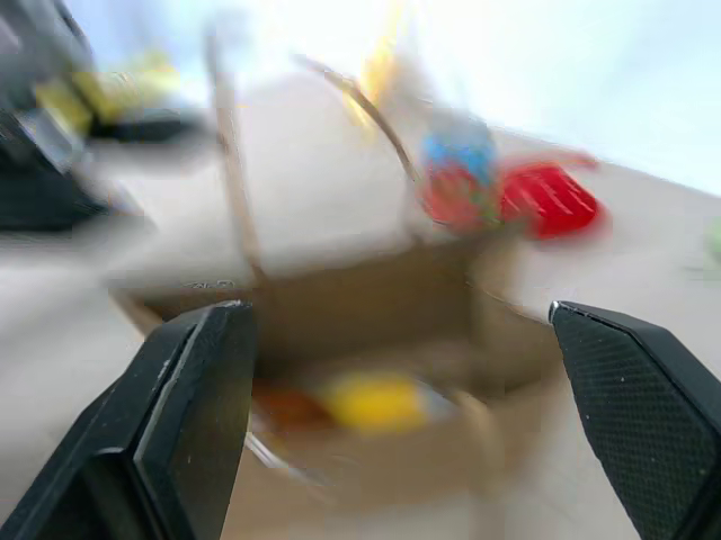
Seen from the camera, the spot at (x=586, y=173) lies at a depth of 460 mm.
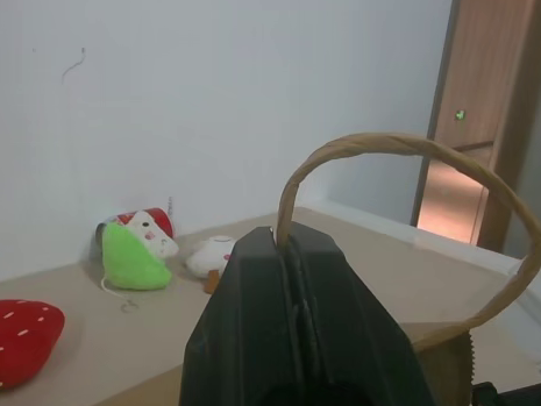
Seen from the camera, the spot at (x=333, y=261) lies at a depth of 75 mm.
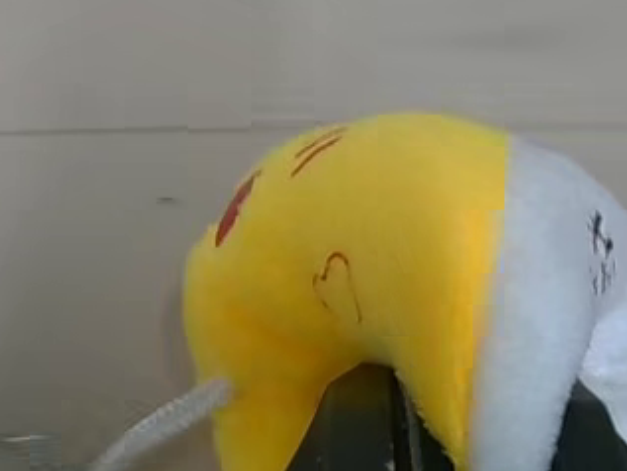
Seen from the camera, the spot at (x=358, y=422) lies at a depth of 69 mm.
